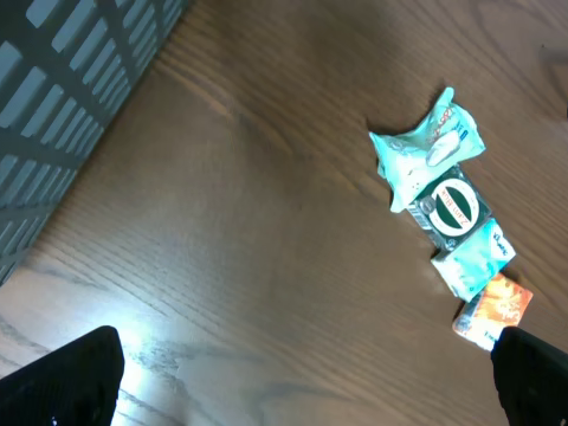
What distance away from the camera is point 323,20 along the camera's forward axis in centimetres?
36.9

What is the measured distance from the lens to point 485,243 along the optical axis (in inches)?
14.45

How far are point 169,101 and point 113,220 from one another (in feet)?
0.375

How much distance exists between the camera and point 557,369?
68 millimetres

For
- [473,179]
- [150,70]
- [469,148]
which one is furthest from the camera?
[473,179]

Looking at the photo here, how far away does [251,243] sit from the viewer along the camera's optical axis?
13.99 inches

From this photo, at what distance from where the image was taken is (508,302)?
0.373 m

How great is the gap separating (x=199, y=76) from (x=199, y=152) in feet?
0.222

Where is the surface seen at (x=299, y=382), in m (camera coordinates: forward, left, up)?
(0.364, -0.016, -0.162)

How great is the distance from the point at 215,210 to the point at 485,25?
0.348 metres

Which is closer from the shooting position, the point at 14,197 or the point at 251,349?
the point at 14,197

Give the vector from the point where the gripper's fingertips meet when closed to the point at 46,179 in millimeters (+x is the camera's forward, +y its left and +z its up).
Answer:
(163, 159, 56)

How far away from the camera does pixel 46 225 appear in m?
0.324

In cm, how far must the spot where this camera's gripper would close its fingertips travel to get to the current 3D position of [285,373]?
29.1

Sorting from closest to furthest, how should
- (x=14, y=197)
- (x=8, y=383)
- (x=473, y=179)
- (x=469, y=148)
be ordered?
1. (x=8, y=383)
2. (x=14, y=197)
3. (x=469, y=148)
4. (x=473, y=179)

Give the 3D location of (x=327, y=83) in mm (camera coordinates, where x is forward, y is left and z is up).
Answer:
(369, -42, 125)

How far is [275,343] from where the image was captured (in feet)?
1.179

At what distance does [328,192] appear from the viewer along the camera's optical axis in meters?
0.369

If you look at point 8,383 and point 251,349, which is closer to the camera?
point 8,383

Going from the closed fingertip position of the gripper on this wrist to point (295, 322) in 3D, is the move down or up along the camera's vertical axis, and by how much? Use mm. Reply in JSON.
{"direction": "down", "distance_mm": 69}

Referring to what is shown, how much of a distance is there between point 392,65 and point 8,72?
327 millimetres

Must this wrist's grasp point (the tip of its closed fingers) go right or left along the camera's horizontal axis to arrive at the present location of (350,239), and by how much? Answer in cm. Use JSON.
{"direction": "right", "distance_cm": 6.1}

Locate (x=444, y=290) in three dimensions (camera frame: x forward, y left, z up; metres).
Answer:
(0.391, -0.167, -0.081)

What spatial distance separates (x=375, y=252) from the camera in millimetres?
377

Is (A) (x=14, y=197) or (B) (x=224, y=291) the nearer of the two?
(A) (x=14, y=197)

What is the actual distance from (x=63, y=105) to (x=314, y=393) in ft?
1.032

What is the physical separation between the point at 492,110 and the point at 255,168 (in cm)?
26.6
